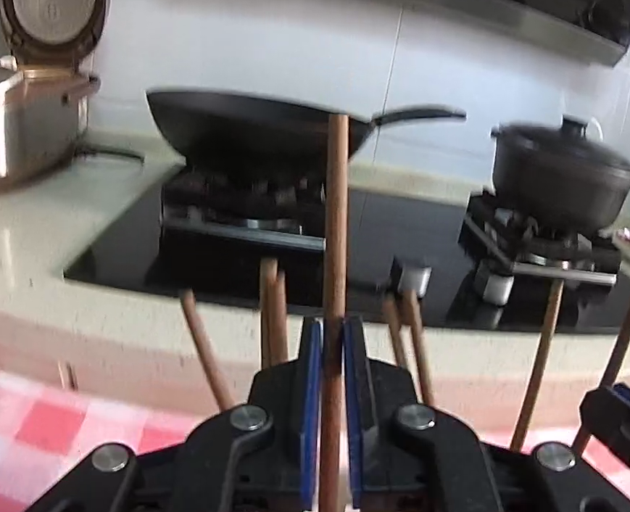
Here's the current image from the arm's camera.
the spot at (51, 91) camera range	561 mm
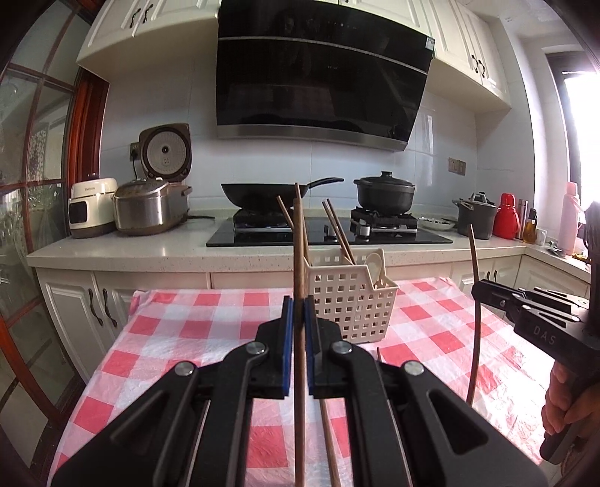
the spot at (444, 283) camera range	586 mm
